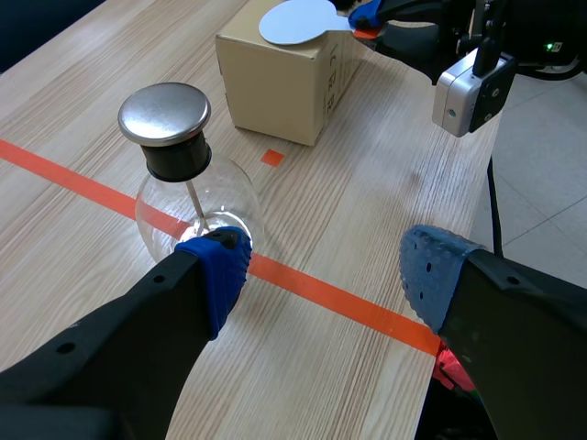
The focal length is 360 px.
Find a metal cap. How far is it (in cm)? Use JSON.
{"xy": [166, 114], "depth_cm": 19.5}
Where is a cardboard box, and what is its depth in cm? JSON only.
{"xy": [284, 89], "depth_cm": 33.2}
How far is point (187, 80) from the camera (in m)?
0.451
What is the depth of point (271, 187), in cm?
36.2
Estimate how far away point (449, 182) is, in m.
0.361
